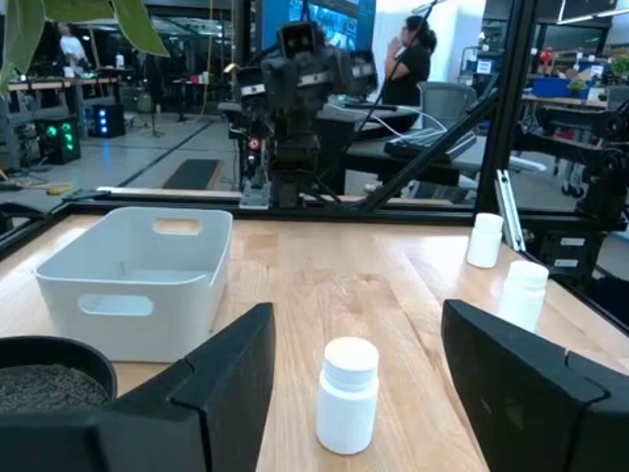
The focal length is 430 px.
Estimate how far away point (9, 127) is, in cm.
363.4
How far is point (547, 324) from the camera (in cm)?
47.9
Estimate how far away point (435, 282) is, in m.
0.563
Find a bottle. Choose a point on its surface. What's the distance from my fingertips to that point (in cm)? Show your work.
Where the fingertips would meet: at (356, 316), depth: about 11.0 cm
Bottle: at (349, 384), depth: about 27.7 cm
Ahead = object depth - fingertip depth = 27.7 - 11.0 = 16.7 cm
Right of the fingertips: about 1.1 cm
Down from the fingertips: about 7.4 cm
Straight-line distance = sqrt(ahead^2 + right^2 + down^2) = sqrt(16.7^2 + 1.1^2 + 7.4^2) = 18.3 cm
